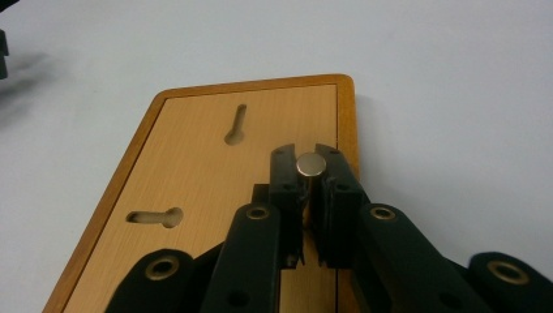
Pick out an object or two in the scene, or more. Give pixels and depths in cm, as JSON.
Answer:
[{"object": "small metal pin", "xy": [311, 164], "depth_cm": 9.1}]

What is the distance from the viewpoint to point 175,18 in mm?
274

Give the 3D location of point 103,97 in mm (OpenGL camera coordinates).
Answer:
(-138, 48, -226)

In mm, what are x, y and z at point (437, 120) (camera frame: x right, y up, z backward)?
(86, 19, -149)

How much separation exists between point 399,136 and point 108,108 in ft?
0.68

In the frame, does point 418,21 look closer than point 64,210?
No

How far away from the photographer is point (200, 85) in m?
0.21

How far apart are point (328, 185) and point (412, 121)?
0.310 ft

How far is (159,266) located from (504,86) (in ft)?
0.61

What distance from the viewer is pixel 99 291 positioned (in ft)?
0.32

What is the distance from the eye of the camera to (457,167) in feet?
0.43

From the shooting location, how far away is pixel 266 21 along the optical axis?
0.24 m

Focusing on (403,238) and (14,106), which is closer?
(403,238)

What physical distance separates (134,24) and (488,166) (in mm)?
321

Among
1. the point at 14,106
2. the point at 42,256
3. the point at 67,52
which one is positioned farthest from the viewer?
the point at 67,52

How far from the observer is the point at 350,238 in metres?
0.08

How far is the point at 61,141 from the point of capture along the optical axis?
20.7 cm

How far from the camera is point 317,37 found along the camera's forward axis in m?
0.21
